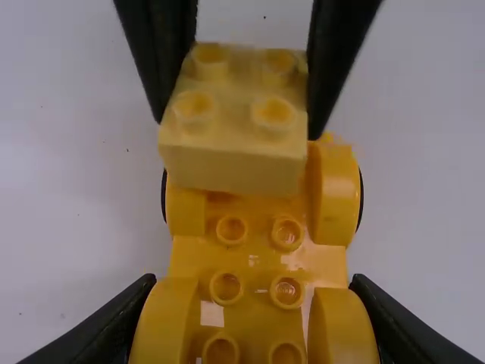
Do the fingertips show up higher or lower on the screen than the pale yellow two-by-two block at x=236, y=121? lower
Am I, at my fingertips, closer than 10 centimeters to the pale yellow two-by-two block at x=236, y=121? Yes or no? yes
